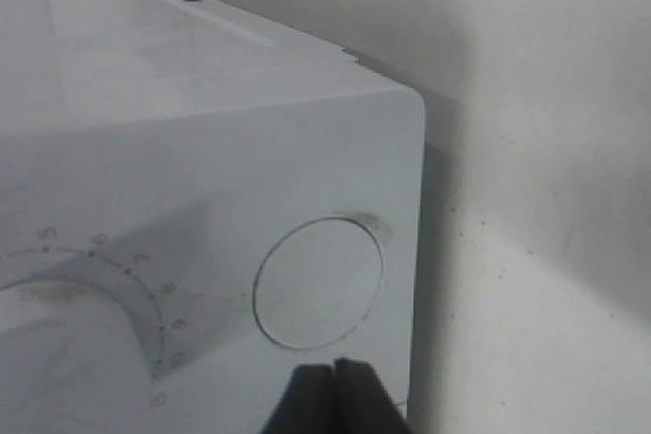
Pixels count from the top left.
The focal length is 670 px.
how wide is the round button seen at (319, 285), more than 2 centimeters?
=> yes
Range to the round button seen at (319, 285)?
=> The round button seen at (319, 285) is at a depth of 0.163 meters.
